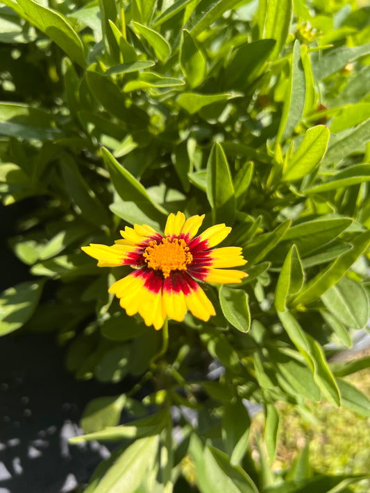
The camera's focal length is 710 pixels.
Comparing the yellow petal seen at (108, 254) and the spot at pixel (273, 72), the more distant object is the spot at pixel (273, 72).
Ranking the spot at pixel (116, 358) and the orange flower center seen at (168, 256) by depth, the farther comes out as the spot at pixel (116, 358).
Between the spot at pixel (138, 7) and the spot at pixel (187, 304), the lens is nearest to the spot at pixel (187, 304).
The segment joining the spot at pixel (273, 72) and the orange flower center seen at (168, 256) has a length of 3.4 inches.
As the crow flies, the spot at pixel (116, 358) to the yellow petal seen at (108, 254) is 4.7 inches.
